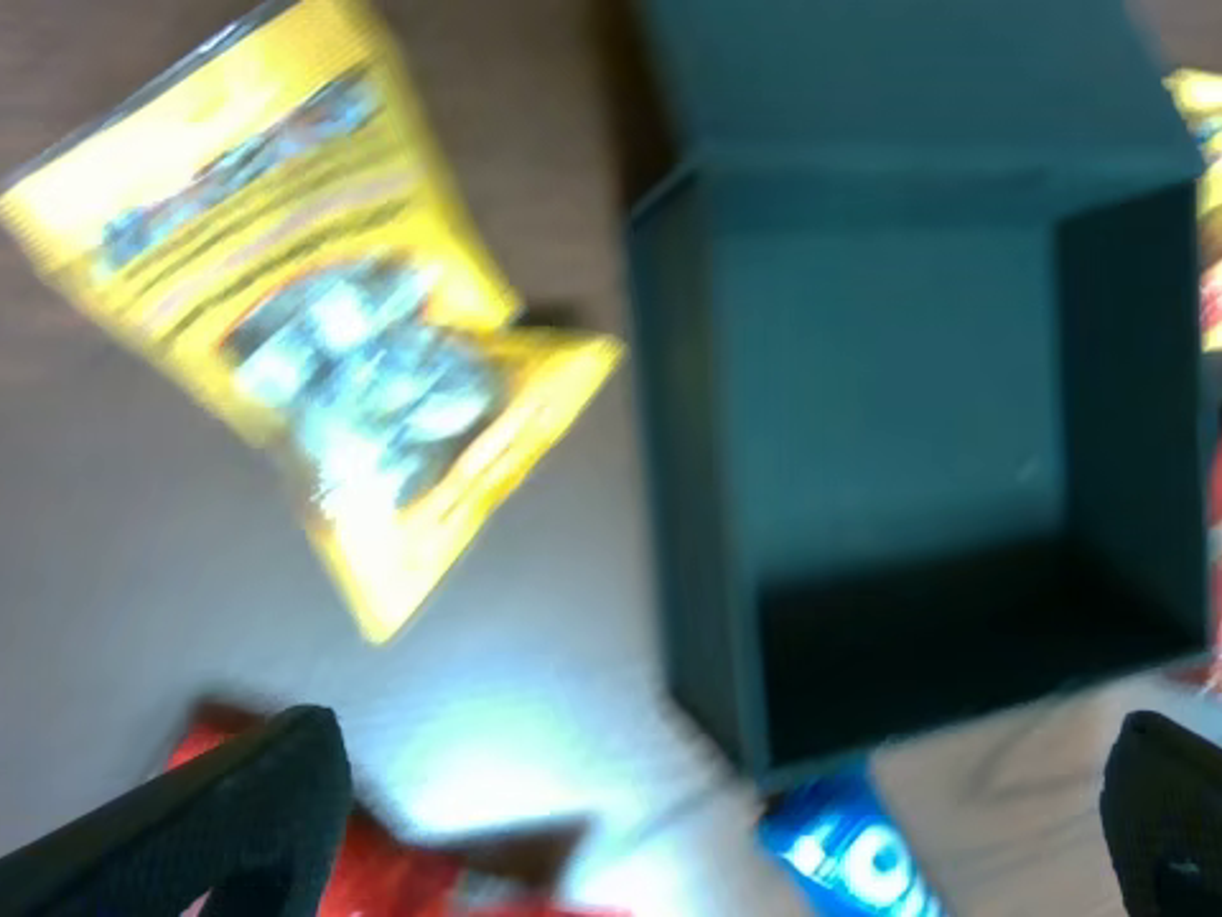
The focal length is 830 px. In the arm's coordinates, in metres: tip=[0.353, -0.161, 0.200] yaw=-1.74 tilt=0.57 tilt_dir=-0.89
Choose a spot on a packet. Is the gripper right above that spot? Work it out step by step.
Packet: at (240, 217)
Going straight down, the gripper lands at: (484, 533)
Gap right in the picture ≈ -0.071 m
Gap up in the picture ≈ 0.096 m
Picture right, in the arm's axes = (cos(yaw), sin(yaw)) = (cos(-1.74), sin(-1.74)) = (-0.168, -0.986)
Picture up, in the arm's axes = (-sin(yaw), cos(yaw)) = (0.986, -0.168)
Move = gap right × picture right + gap up × picture up = -0.071 × (-0.168, -0.986) + 0.096 × (0.986, -0.168) = (0.107, 0.054) m
Target = tip + move = (0.353, -0.161) + (0.107, 0.054) = (0.460, -0.107) m
Length of the move = √(0.107² + 0.054²) = 0.120 m
Lined up (within 0.02 m)? 0.120 ≥ 0.02, so no
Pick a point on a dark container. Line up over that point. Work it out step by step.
Dark container: at (912, 263)
Going straight down, the gripper lands at: (484, 533)
Gap right in the picture ≈ 0.170 m
Gap up in the picture ≈ 0.106 m
Picture right, in the arm's axes = (cos(yaw), sin(yaw)) = (cos(-1.74), sin(-1.74)) = (-0.168, -0.986)
Picture up, in the arm's axes = (-sin(yaw), cos(yaw)) = (0.986, -0.168)
Move = gap right × picture right + gap up × picture up = 0.170 × (-0.168, -0.986) + 0.106 × (0.986, -0.168) = (0.076, -0.185) m
Target = tip + move = (0.353, -0.161) + (0.076, -0.185) = (0.429, -0.346) m
Length of the move = √(0.076² + (-0.185)²) = 0.200 m
Already lined up (within 0.02 m)? 0.200 ≥ 0.02, so no
